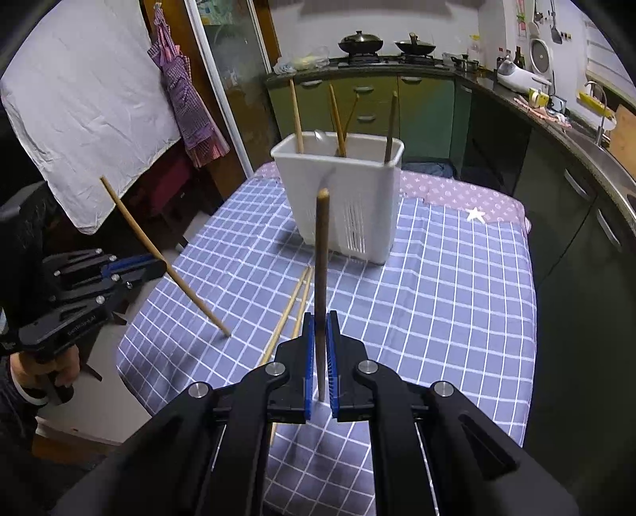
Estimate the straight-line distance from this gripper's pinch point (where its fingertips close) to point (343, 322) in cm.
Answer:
16.9

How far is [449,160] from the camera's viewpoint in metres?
1.571

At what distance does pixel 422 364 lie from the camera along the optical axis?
0.780 feet

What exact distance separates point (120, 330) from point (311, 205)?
1.719 m

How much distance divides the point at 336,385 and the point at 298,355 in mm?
20

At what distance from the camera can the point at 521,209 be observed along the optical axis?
359 mm

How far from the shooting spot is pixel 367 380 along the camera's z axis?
0.074 meters

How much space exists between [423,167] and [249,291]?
1.776 meters

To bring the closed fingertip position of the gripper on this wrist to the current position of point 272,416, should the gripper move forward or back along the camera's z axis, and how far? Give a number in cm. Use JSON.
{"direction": "back", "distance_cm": 6.5}

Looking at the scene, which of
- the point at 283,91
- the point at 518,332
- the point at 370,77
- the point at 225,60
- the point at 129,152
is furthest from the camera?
the point at 283,91

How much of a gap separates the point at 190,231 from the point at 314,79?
1.415 m

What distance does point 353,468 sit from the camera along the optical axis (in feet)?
0.592

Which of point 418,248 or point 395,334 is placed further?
point 418,248

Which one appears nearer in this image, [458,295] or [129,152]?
[458,295]

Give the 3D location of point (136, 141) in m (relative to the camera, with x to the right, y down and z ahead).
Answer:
(-0.821, -0.555, 0.800)

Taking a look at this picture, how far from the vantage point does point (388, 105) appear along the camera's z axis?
1359 millimetres

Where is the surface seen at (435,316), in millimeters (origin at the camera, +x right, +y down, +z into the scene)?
(146, 67, 269)

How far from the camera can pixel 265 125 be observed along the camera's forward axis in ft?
4.827

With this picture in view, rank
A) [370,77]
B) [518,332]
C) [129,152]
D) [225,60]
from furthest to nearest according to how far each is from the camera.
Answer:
[370,77], [225,60], [129,152], [518,332]

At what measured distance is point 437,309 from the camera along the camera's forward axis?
0.900ft

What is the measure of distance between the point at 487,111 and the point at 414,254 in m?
1.136

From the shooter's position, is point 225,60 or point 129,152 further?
point 225,60

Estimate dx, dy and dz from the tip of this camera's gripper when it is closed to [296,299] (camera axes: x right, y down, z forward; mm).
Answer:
(-26, 14, 192)

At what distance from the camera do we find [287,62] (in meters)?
1.373

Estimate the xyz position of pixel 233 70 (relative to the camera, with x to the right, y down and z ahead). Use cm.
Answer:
(-45.7, -107.5, 100.3)

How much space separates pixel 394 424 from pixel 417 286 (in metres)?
0.270

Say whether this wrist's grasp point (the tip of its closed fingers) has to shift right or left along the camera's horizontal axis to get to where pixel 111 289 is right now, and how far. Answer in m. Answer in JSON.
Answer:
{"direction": "left", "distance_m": 0.153}
